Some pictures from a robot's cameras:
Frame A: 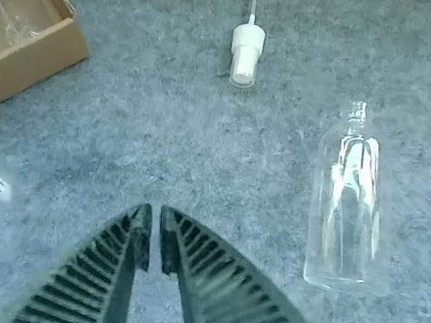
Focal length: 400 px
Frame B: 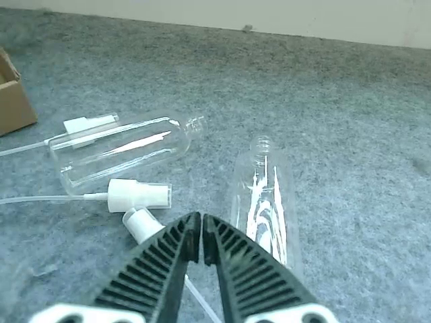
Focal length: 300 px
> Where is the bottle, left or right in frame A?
right
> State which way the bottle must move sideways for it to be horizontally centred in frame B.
right
